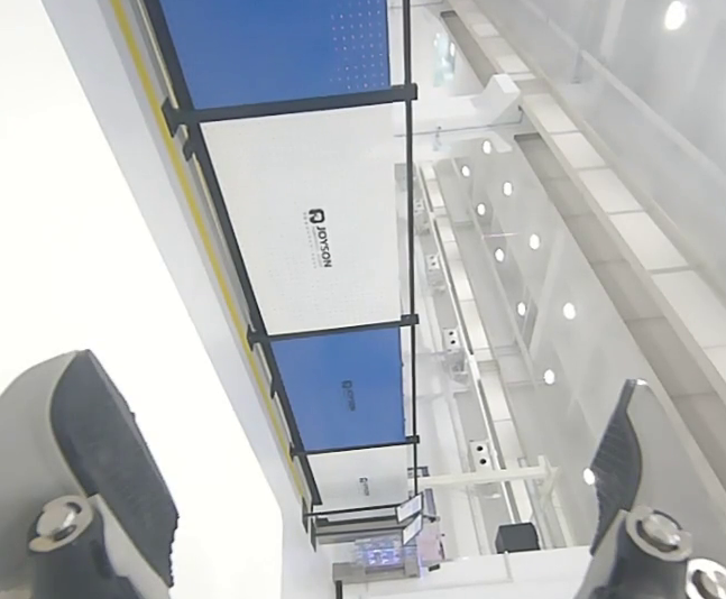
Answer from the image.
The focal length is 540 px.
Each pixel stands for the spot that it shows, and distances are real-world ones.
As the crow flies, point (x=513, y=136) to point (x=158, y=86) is 4.4 metres.
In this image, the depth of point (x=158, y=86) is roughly 2.3 metres.
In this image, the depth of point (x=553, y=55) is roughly 5.6 metres.
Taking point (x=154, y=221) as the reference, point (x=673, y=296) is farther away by 1.5 metres.
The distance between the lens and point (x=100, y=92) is 1.8 metres.
